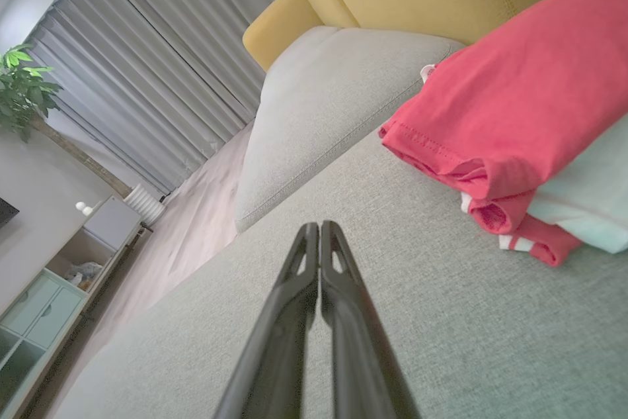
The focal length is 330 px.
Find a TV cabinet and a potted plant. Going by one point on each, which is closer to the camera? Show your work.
TV cabinet: at (57, 280), depth ≈ 203.9 cm
Potted plant: at (5, 94), depth ≈ 250.2 cm
Comparison: 203.9 < 250.2
Closer: TV cabinet
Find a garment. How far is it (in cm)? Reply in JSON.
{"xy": [554, 102], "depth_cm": 15.1}
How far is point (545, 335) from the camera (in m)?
0.135
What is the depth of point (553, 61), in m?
0.161
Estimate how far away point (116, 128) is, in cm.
358.2
